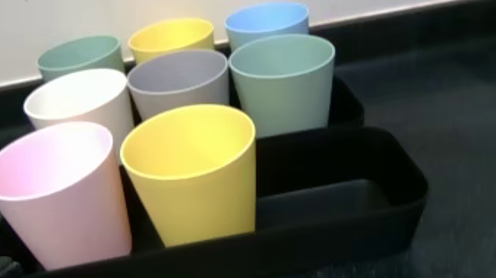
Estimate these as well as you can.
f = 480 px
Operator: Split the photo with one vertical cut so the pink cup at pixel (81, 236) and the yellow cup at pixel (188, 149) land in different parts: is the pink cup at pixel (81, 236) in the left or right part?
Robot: left
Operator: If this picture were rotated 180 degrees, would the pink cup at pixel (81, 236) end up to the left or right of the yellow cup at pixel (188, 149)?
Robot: right
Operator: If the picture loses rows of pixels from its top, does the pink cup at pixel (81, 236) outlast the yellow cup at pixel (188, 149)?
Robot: yes
